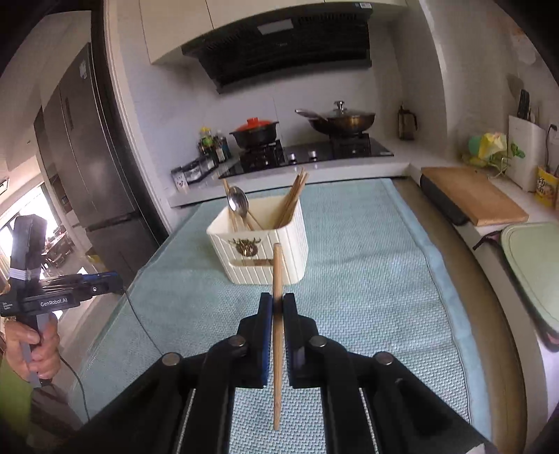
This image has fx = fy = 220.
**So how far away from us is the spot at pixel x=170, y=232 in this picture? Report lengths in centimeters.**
94.1

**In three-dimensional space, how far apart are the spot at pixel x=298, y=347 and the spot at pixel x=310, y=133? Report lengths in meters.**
1.293

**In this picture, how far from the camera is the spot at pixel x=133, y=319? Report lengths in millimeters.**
402

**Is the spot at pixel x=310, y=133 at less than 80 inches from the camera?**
yes

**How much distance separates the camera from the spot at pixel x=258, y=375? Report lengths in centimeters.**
6.4

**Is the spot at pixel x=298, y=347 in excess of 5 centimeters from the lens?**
yes

